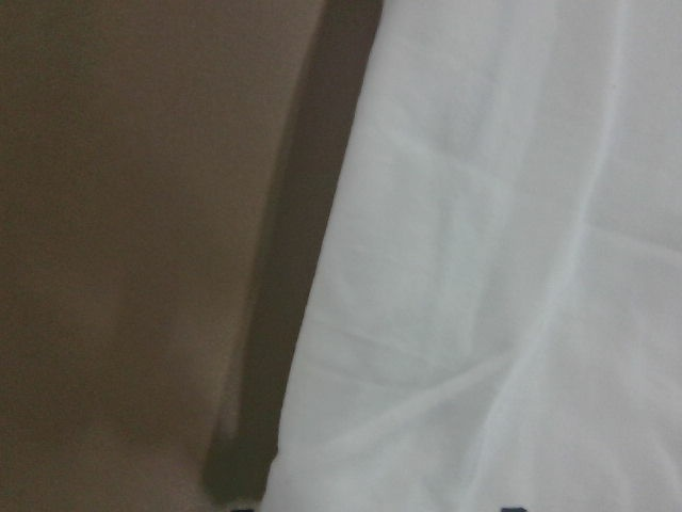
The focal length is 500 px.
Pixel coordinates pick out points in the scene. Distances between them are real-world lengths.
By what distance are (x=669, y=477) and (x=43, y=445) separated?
22.8 centimetres

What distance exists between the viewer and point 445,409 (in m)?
0.168

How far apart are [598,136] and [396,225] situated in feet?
0.269

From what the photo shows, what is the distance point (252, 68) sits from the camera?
0.475 ft

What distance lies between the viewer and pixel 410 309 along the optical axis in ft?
0.532

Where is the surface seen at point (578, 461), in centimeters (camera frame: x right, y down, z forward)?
(8.9, 7.6, 18.7)

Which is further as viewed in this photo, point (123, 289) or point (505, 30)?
point (505, 30)

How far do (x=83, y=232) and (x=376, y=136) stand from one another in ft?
0.296

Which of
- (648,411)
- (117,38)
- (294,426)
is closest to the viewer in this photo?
(117,38)

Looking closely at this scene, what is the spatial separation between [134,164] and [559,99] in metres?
0.140

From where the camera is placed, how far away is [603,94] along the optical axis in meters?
0.175

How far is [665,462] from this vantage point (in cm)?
19.8

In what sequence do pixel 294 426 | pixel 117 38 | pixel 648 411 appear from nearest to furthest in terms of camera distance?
1. pixel 117 38
2. pixel 294 426
3. pixel 648 411

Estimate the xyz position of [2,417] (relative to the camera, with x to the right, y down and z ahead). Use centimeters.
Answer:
(-9.4, 4.4, 13.6)

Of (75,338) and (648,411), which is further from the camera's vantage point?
(648,411)

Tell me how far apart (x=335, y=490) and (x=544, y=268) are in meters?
0.103

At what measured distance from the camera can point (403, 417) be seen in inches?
6.46

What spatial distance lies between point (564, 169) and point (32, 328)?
0.573 ft

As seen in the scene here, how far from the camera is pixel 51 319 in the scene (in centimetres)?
13.7

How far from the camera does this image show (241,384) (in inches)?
6.02

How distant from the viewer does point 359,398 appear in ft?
0.525

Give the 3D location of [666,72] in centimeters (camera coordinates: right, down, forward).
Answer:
(12.0, -6.9, 18.1)

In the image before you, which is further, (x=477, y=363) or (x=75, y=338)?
(x=477, y=363)
